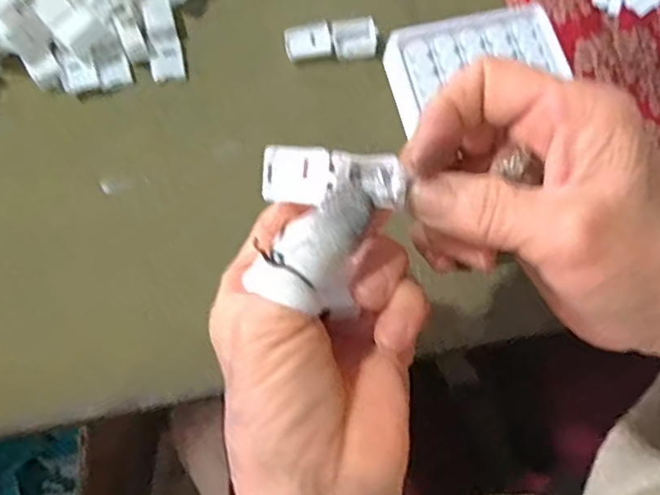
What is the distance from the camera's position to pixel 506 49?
33.8 cm

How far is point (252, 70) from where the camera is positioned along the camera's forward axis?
366 millimetres

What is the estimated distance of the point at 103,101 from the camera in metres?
0.352

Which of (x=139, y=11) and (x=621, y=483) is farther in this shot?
(x=139, y=11)

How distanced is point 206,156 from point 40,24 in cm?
12.3

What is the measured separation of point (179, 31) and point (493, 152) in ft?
0.781

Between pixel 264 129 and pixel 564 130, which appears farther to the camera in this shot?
pixel 264 129

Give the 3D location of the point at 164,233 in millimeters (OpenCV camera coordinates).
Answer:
(-94, -8, 333)

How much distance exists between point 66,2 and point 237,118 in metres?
0.119

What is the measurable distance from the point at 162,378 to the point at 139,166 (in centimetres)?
12.2

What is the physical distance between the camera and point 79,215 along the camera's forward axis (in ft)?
1.081

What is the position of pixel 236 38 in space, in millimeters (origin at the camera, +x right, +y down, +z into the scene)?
(-59, -133, 372)

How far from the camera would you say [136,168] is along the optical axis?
34.1cm

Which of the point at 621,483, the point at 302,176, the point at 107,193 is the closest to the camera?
the point at 302,176

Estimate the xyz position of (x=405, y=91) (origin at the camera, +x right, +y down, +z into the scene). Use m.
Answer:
(0.044, -0.090, 0.335)

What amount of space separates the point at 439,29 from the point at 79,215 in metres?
0.233

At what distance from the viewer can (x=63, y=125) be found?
349 millimetres

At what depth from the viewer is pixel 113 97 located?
0.353m

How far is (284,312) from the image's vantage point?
0.181 meters

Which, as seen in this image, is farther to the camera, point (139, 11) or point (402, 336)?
point (139, 11)

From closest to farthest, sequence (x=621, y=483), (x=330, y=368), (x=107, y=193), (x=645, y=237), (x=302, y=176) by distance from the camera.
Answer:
(x=645, y=237)
(x=330, y=368)
(x=302, y=176)
(x=621, y=483)
(x=107, y=193)

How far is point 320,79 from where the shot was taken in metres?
0.365

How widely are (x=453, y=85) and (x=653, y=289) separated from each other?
0.091m
